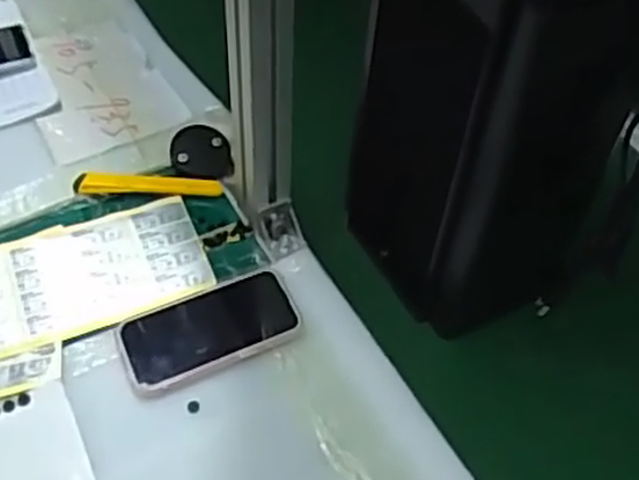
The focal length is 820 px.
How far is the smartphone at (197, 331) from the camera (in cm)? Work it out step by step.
Opposite edges: (126, 368), (293, 303)
Actual size across the line of sight ≈ 15.5 cm
Apparent size = √((293 − 126)² + (368 − 303)²) = 179 px
Depth = focal length × actual size / apparent size = 820 × 15.5 / 179 = 71.0 cm
